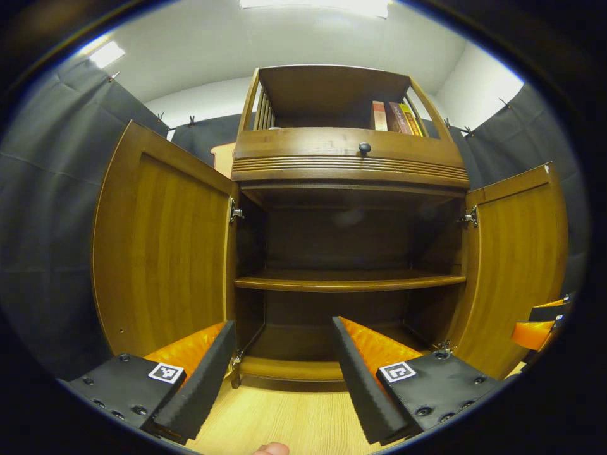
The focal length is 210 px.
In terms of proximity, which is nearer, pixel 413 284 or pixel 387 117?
pixel 413 284

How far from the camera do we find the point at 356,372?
81 millimetres

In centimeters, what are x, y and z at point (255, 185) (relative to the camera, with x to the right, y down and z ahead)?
(-9.6, -9.8, 39.7)

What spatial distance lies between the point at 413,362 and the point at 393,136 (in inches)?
18.77

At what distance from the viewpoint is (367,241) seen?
0.730 meters

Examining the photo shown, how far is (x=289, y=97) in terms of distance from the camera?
672 mm

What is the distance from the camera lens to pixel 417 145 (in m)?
0.389

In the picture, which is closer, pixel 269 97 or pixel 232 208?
pixel 232 208

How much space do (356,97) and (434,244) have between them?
69.6 cm

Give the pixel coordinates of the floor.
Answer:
(282, 419)

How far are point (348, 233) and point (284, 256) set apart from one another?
24.9cm

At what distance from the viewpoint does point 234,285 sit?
0.387 metres

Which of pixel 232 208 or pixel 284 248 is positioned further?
pixel 284 248

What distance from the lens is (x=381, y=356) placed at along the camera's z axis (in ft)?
0.301

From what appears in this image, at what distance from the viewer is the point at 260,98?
0.559 meters

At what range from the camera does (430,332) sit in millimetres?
448

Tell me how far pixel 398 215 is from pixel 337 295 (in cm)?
42.3

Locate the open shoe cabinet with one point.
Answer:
(349, 282)

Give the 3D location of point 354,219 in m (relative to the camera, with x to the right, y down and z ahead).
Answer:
(0.187, -0.033, 0.723)
